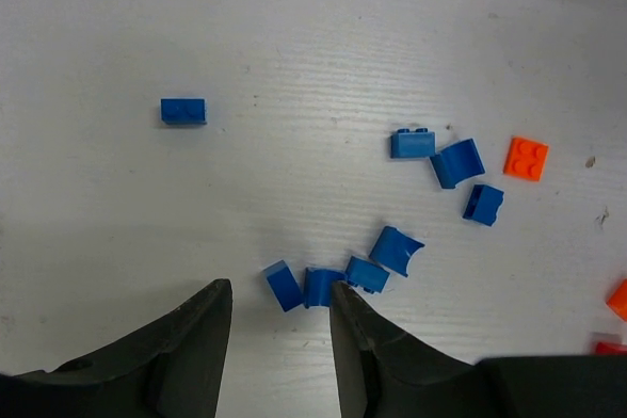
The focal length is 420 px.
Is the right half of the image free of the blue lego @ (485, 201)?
no
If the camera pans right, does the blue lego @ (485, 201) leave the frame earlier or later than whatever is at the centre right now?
later
